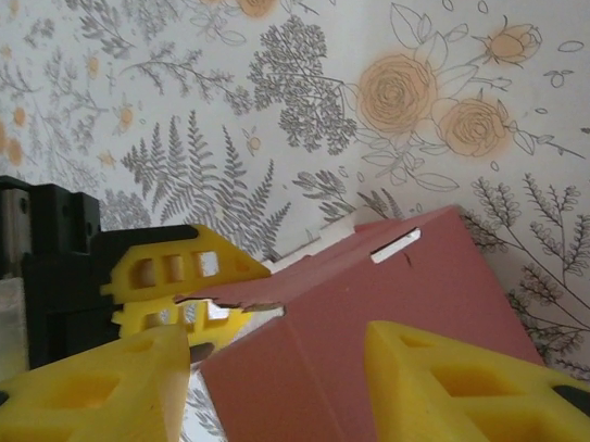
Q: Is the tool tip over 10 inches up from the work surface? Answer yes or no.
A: No
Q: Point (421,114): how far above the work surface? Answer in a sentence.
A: Its height is 0.0 inches.
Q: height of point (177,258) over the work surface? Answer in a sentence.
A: Its height is 4.2 inches.
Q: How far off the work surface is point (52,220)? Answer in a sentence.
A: Its height is 5.1 inches.
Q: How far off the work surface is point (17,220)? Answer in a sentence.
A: It's 5.7 inches up.
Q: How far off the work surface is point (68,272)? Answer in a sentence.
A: It's 5.5 inches up.
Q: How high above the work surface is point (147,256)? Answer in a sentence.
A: It's 4.6 inches up.
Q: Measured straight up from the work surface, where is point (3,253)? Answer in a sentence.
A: It's 6.0 inches up.
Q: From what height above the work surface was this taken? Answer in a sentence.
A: The camera is at 8.6 inches.
